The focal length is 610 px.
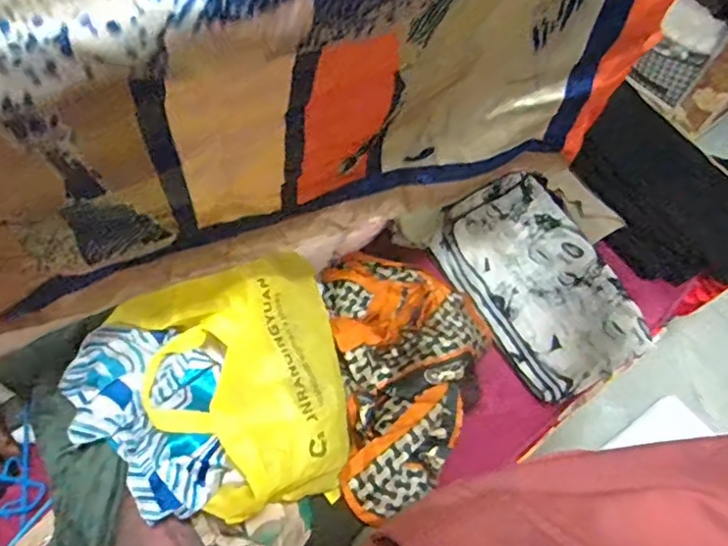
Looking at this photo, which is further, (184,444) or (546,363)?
(546,363)

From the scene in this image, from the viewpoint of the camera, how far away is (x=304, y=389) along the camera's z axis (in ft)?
2.457

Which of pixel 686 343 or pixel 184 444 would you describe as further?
pixel 686 343

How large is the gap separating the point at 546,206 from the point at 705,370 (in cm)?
67.5

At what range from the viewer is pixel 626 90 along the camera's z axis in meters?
1.040

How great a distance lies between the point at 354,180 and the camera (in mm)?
682

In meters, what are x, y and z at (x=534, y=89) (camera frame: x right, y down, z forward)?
(0.178, -0.192, 0.639)

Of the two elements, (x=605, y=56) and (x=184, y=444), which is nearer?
(x=605, y=56)

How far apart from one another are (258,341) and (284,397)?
0.075 metres

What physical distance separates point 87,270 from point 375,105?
323mm

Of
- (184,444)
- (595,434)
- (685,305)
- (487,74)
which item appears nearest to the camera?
(487,74)

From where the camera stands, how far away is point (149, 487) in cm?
68.7

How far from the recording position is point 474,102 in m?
0.653

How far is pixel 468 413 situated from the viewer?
90.5 cm

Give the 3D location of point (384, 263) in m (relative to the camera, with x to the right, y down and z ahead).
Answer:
(0.031, -0.014, 0.944)

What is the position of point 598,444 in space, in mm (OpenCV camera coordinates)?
(525, 382, 1364)

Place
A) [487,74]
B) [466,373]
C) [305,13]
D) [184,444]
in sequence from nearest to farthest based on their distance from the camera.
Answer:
1. [305,13]
2. [487,74]
3. [184,444]
4. [466,373]

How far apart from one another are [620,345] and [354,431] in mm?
437

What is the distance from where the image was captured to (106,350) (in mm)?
736

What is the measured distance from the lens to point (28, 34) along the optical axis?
0.985 feet

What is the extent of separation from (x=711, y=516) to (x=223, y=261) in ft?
1.784

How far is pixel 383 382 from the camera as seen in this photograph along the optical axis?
32.89 inches

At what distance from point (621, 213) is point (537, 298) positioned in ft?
0.721
